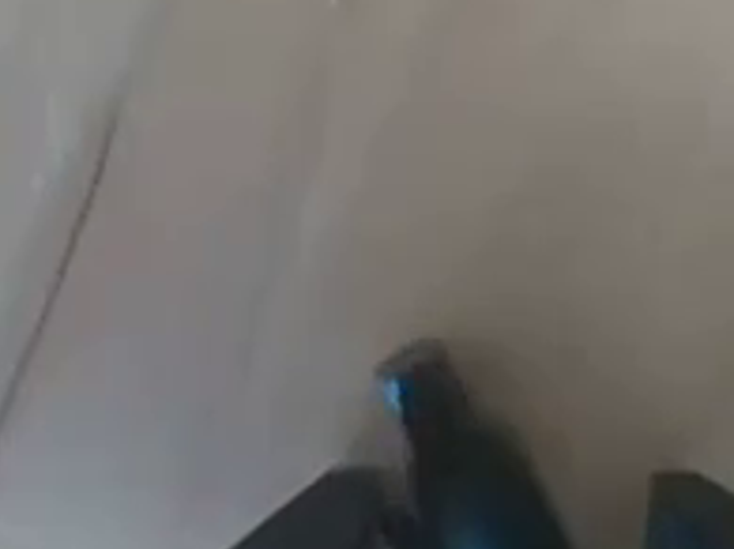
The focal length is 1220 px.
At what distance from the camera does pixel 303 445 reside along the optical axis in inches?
3.88

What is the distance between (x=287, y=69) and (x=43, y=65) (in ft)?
0.06

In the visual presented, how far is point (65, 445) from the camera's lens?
0.323ft

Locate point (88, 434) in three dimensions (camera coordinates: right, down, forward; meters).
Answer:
(-0.022, 0.013, 0.098)

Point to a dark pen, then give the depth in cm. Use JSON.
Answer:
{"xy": [464, 486], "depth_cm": 9.6}

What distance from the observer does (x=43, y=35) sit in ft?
0.30

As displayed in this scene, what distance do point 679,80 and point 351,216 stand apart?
2.7 cm

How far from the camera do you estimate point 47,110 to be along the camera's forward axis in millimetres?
93

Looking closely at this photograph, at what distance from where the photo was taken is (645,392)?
9.8cm

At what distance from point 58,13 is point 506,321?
0.134ft

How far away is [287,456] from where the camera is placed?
99 mm

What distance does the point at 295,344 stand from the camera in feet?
0.32

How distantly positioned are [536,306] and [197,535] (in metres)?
0.03

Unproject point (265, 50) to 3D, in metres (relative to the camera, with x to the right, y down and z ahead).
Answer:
(-0.007, -0.016, 0.092)

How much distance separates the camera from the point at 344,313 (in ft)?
0.32
